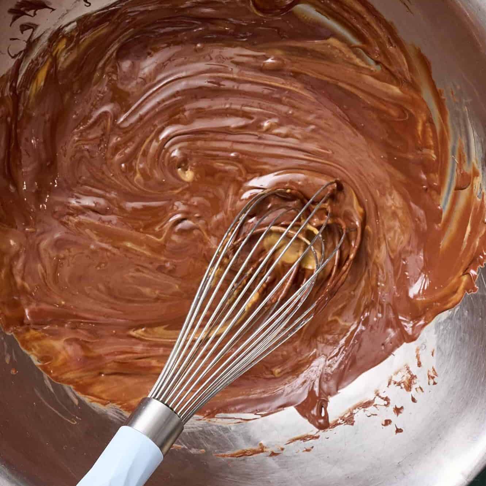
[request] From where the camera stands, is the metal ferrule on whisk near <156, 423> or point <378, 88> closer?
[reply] The metal ferrule on whisk near <156, 423>.
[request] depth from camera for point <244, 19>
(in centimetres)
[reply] Roughly 44.8 cm.
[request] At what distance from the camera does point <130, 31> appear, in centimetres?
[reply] Roughly 44.9 cm.
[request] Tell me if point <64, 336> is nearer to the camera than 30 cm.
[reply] No.
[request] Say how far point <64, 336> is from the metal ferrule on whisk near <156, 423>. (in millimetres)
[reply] Roughly 148 mm.
